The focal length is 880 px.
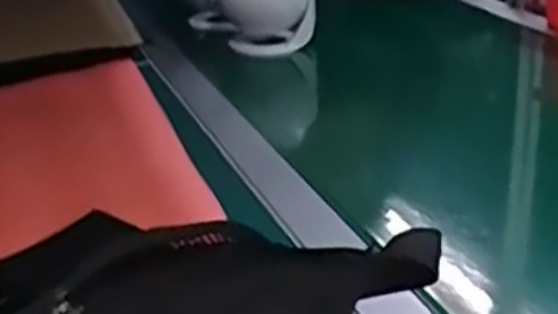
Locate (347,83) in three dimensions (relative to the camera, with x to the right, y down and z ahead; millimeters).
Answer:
(108, -116, 1384)

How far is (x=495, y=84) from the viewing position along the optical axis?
4.811 feet

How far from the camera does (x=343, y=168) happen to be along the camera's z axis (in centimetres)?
140.9

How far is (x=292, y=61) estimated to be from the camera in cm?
103.9

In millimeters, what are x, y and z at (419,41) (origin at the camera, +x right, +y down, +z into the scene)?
(225, -185, 1400)

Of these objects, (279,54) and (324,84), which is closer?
(279,54)

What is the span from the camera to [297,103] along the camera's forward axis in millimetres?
1065

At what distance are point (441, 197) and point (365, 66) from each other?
0.266 metres

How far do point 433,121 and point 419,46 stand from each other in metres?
0.127

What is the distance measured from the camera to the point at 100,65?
35.67 inches

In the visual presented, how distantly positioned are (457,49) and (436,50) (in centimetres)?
3.9

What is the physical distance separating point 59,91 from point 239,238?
525 millimetres

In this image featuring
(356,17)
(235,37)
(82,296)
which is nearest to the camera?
(82,296)

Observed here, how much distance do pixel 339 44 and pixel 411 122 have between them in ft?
0.596

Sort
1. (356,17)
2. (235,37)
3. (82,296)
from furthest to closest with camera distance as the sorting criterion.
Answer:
(356,17) → (235,37) → (82,296)

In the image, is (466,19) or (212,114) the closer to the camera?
(212,114)

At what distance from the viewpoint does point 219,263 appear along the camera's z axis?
42.3cm

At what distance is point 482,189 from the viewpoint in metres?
1.499

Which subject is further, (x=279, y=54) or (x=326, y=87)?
(x=326, y=87)

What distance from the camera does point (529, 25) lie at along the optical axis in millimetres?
1145

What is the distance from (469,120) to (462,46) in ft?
0.419

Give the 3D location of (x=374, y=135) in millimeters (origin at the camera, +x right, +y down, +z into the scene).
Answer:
(154, -34, 1413)

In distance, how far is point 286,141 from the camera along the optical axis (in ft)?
3.434
